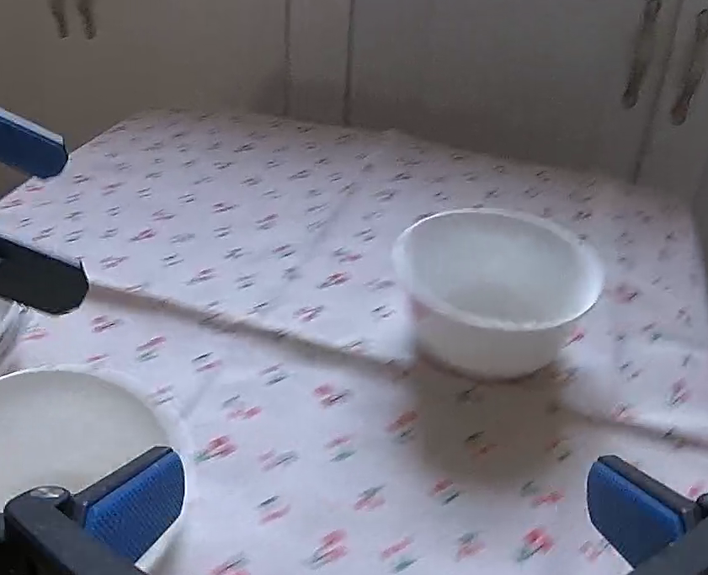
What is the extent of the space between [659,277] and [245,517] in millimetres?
327

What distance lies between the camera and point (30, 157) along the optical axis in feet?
0.708

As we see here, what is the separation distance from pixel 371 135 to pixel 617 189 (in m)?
0.232

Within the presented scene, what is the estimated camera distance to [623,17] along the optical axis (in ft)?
2.031

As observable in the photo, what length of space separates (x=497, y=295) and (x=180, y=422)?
19.9cm

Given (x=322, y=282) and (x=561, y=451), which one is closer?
(x=561, y=451)

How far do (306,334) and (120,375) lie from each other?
0.109 metres

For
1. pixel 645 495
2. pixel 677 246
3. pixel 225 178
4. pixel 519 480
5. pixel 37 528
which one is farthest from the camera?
pixel 225 178

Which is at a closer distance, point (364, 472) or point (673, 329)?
point (364, 472)

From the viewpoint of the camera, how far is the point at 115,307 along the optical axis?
1.241 ft

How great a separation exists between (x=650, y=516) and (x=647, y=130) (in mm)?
693

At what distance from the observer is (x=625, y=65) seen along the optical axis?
65.1 cm

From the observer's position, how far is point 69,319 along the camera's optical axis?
14.49 inches

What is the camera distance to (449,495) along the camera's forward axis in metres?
0.272

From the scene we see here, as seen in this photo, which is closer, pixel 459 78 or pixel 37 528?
pixel 37 528

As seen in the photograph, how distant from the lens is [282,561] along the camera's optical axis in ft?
0.803

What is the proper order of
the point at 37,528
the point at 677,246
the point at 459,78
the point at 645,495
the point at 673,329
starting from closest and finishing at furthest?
the point at 37,528
the point at 645,495
the point at 673,329
the point at 677,246
the point at 459,78

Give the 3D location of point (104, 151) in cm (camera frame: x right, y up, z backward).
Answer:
(-23.9, 13.0, -55.9)

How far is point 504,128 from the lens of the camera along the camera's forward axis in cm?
75.0

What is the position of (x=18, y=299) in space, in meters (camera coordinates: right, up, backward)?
(-0.091, -0.002, -0.153)

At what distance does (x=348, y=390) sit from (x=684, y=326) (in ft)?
0.733

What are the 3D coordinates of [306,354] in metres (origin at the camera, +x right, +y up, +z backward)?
(-0.026, -0.037, -0.346)

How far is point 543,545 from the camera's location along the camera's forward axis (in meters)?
0.249
